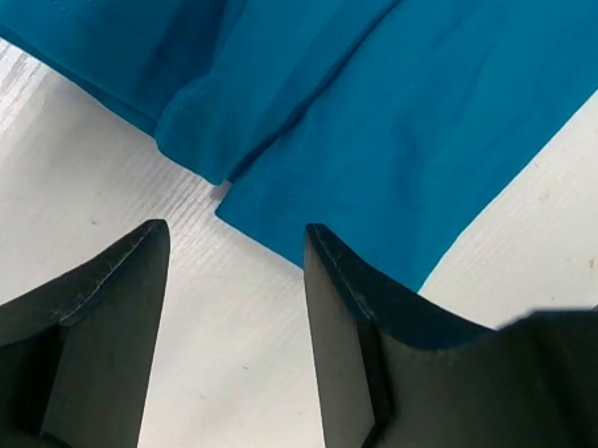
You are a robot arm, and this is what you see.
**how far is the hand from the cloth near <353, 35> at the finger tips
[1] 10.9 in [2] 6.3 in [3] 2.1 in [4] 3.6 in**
4

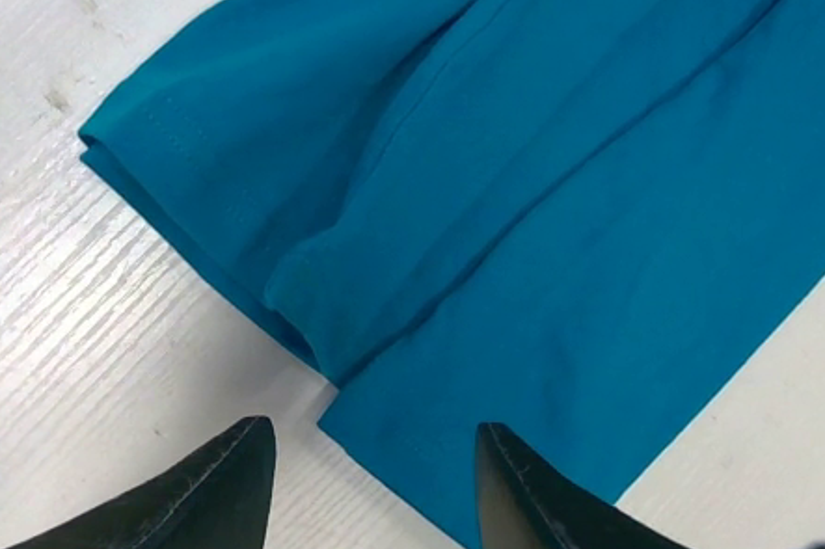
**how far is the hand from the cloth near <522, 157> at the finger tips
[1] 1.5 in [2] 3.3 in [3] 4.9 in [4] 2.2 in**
3

